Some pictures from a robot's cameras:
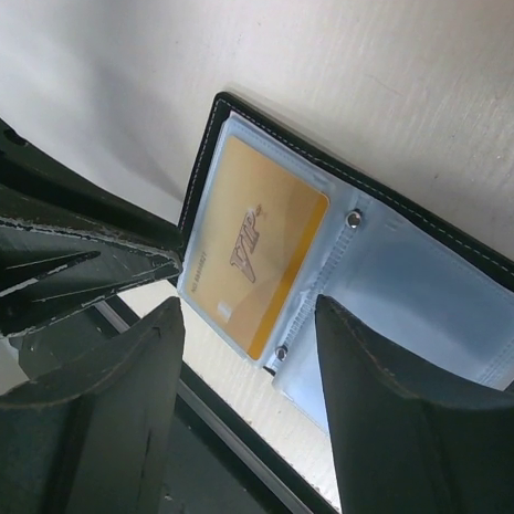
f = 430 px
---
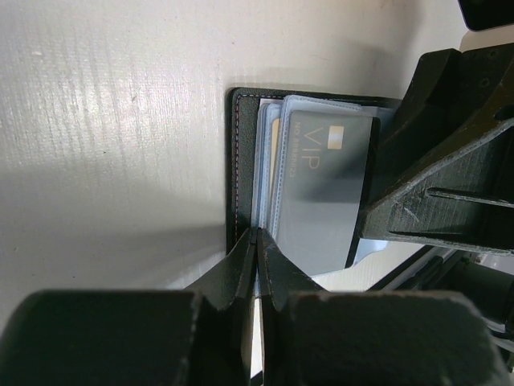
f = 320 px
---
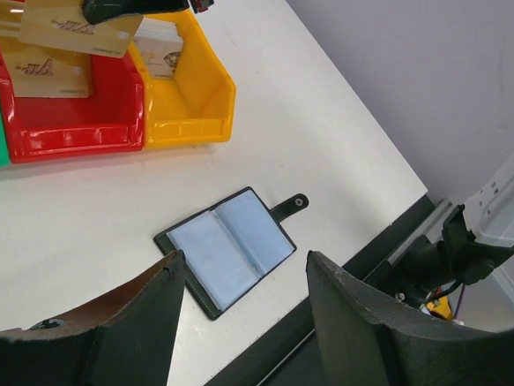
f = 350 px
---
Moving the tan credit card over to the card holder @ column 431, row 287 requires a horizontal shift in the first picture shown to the right.
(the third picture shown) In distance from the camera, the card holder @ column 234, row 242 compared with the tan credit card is farther.
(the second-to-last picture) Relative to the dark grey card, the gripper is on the left.
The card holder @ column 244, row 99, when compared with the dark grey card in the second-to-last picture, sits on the left.
